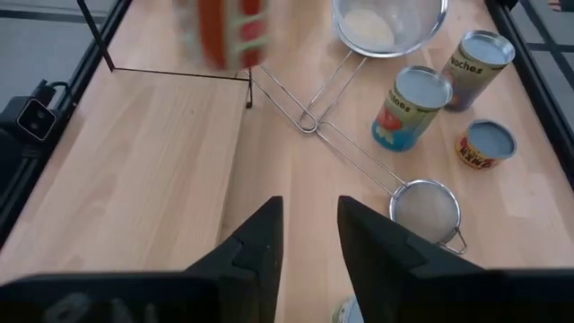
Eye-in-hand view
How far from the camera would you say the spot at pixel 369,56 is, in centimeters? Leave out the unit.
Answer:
50.9
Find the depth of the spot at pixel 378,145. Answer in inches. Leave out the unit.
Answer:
16.5
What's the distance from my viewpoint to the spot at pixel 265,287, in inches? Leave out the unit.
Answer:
2.6
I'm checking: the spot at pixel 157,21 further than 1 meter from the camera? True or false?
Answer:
False.
